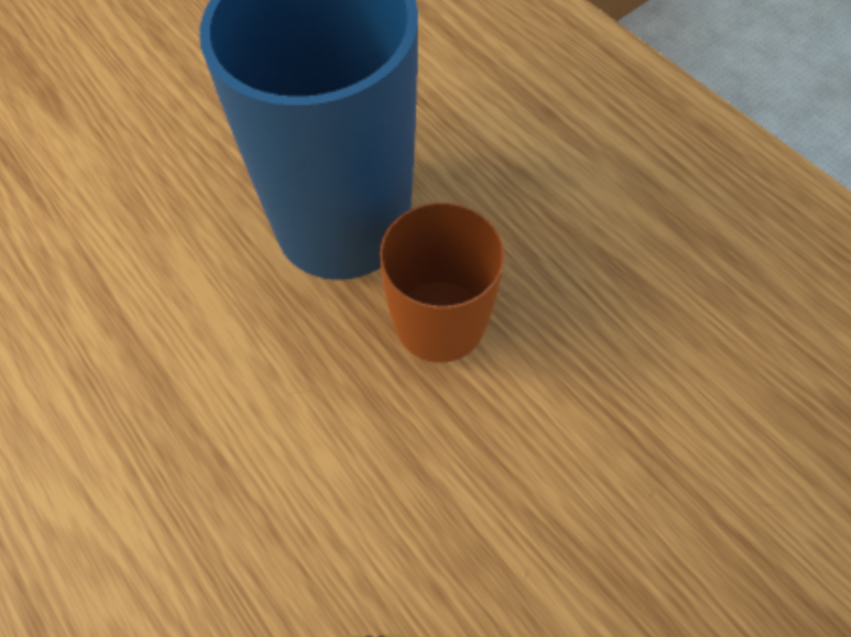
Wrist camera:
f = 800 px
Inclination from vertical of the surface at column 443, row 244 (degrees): 3
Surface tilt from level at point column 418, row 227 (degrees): 89
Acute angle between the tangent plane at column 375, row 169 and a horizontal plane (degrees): 88
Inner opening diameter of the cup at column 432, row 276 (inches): 2.4
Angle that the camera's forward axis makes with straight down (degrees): 26
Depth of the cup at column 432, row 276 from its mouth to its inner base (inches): 3.0
